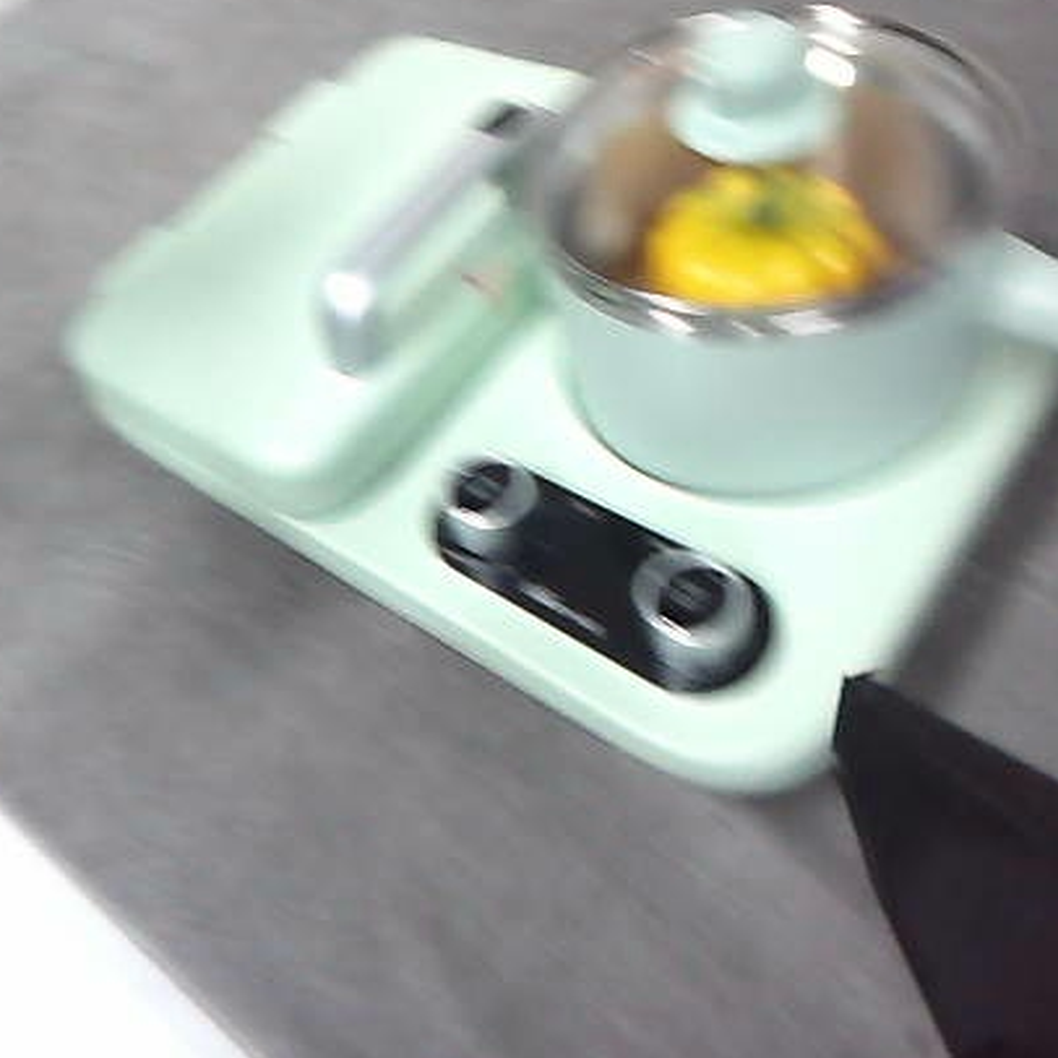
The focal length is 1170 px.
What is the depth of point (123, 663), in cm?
50.5
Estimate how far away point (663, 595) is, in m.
0.380
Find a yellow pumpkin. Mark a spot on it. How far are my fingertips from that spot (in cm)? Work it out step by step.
Where the fingertips would meet: pixel (408, 718), depth ≈ 12.3 cm
Yellow pumpkin: pixel (757, 233), depth ≈ 42.7 cm
Ahead = object depth − fingertip depth = 42.7 − 12.3 = 30.4 cm
Right of the fingertips ≈ 12.9 cm
Down from the fingertips ≈ -10.3 cm
Total distance = √(ahead² + right² + down²) = √(30.4² + 12.9² + (-10.3)²) = 34.6 cm
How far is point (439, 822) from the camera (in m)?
0.424
